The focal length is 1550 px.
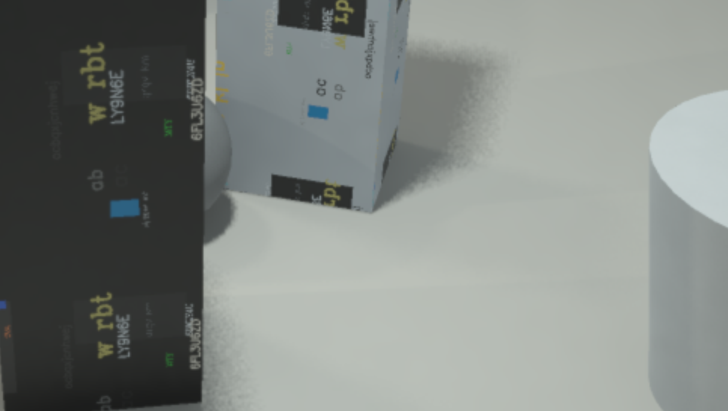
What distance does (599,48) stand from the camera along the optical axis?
85.7cm

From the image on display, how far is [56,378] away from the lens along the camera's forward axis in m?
0.564

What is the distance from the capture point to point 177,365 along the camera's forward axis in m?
0.573

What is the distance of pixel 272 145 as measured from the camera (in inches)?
27.39

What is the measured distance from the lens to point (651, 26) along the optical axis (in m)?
0.884

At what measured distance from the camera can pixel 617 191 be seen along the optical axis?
2.409 ft

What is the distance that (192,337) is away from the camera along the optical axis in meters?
0.568

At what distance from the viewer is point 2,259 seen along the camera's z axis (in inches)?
20.90
